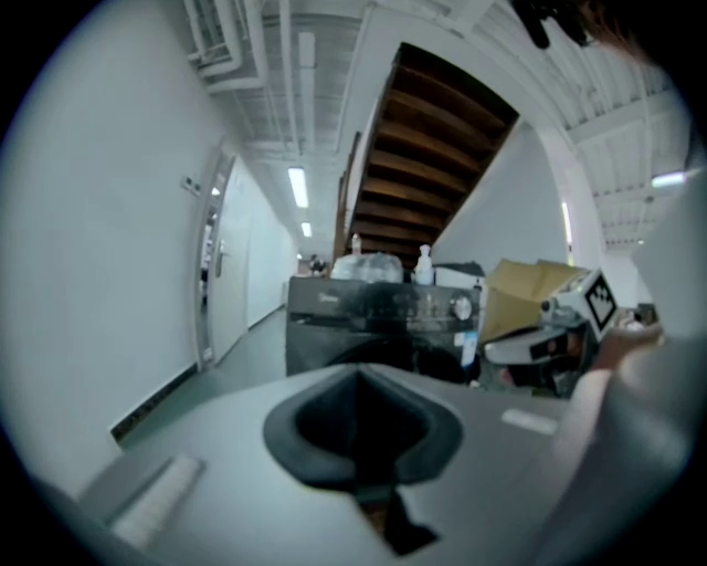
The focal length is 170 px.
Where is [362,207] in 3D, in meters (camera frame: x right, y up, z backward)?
(0.093, 0.835, -1.696)

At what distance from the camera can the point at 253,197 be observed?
1826 millimetres

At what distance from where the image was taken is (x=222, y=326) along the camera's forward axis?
135.4cm

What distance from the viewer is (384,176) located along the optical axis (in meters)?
1.460

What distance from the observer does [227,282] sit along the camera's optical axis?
4.727 feet

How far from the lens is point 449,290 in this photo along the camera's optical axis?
1.436 feet

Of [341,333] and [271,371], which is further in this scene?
[271,371]

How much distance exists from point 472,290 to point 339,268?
1.110 m

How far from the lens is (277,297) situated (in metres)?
3.890

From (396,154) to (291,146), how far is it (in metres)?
1.158

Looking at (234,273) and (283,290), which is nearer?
(234,273)

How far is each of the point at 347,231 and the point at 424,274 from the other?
1435 mm

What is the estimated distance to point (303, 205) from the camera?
2818 millimetres

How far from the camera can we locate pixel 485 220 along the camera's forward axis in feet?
4.684

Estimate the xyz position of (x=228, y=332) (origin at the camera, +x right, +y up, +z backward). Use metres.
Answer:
(-1.322, -0.500, -1.469)

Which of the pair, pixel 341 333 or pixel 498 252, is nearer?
pixel 341 333

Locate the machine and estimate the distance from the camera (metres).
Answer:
(376,322), 0.409 metres

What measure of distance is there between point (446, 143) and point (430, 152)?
22.0cm
